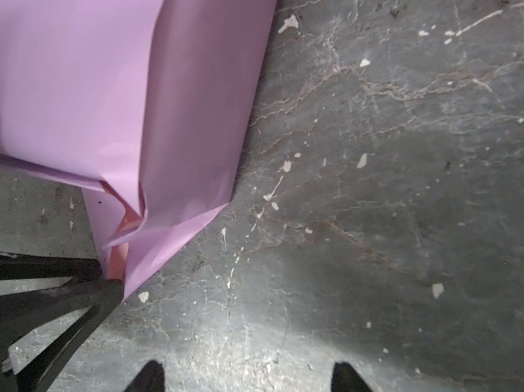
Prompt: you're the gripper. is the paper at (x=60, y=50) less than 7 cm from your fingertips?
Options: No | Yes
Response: No

